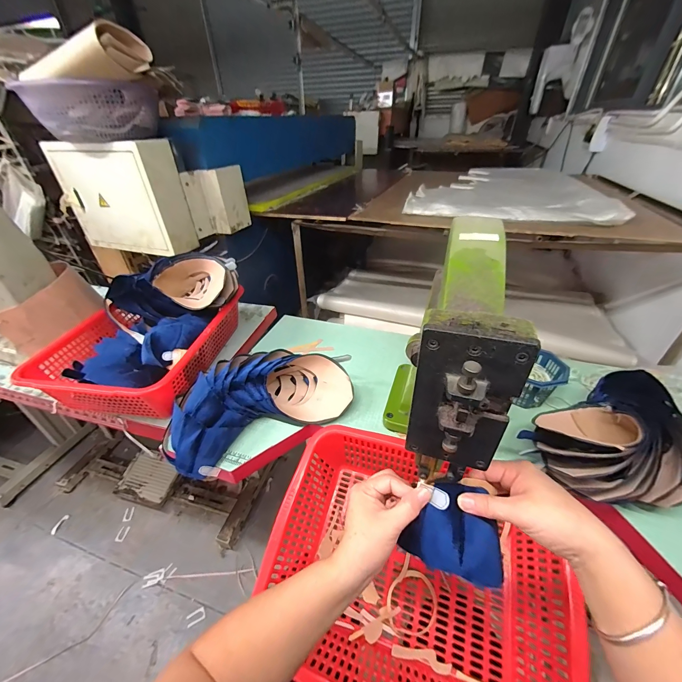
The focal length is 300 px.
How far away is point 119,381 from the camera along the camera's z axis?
22.94 inches

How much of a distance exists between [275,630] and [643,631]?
0.308 meters

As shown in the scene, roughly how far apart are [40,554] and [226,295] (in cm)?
120.8

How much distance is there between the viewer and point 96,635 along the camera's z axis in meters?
0.890

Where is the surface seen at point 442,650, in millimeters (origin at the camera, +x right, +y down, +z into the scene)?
(159, 484, 472)

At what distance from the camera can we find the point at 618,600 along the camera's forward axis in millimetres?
235

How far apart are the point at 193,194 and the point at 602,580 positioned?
56.63 inches

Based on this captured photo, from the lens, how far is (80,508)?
116.4cm

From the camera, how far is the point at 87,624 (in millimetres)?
901

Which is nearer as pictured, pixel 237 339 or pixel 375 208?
pixel 237 339

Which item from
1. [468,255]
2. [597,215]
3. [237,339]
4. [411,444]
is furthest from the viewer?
[597,215]

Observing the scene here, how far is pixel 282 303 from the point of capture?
1818 millimetres

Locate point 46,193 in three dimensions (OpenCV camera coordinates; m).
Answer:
(-1.763, -0.884, 1.803)

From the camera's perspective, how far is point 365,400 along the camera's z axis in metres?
0.645

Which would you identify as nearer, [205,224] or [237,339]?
[237,339]

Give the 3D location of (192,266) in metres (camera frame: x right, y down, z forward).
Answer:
(-0.385, -0.192, 0.783)

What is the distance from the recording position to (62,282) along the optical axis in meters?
0.664

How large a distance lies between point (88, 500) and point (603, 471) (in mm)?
1622

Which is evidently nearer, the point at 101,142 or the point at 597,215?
the point at 101,142

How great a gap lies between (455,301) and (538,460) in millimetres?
363

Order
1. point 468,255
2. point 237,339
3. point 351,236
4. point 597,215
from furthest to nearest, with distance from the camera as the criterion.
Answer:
point 351,236 → point 597,215 → point 237,339 → point 468,255

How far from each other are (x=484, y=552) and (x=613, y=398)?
377mm

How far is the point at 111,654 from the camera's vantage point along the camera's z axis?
870mm
